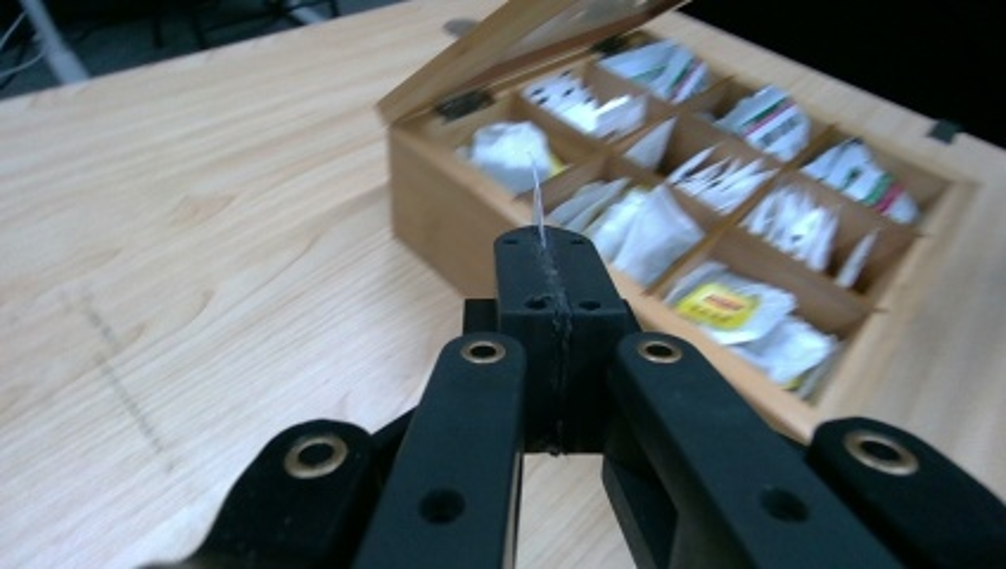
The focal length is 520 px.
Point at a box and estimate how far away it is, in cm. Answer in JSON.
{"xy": [480, 100], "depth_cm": 28.0}
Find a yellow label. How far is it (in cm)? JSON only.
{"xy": [715, 304], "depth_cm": 21.6}
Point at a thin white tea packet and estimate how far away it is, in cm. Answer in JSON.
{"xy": [508, 152], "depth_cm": 27.1}
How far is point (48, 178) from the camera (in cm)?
30.6
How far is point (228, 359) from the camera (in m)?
0.24
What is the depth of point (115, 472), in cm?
20.2
